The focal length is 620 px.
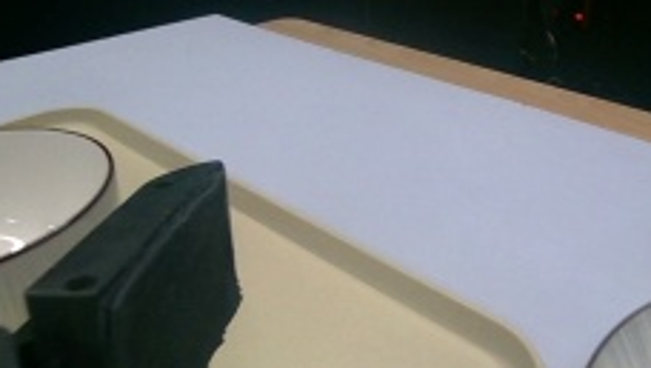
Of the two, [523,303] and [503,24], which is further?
[503,24]

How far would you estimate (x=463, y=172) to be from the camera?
0.36m

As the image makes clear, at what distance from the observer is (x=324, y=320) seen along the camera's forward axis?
0.26 metres

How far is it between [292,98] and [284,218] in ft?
0.61

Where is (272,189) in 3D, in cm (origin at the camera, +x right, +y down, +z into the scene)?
(-2.9, 0.3, 36.1)

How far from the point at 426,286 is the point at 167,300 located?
0.19m

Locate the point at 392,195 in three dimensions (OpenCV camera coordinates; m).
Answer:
(0.039, 0.006, 0.349)

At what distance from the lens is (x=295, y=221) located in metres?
0.31

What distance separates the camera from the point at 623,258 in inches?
11.15

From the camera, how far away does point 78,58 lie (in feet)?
1.91

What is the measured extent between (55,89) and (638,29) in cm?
170.4

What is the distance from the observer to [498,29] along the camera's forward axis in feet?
5.54

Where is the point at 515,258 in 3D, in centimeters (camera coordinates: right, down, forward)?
(9.1, 3.6, 29.1)

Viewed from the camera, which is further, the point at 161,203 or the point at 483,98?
the point at 483,98

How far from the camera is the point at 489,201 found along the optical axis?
1.101 ft

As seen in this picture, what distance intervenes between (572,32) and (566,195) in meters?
1.85

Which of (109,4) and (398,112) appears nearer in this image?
(398,112)

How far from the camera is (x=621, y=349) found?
194 millimetres

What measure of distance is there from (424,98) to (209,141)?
161 mm

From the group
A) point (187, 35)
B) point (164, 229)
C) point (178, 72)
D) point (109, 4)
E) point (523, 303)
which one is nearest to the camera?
point (164, 229)

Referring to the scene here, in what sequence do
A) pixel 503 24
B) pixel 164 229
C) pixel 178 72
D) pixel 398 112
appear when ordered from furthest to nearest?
pixel 503 24 > pixel 178 72 > pixel 398 112 > pixel 164 229

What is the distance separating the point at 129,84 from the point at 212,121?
0.364 feet

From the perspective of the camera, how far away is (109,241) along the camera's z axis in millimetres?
76
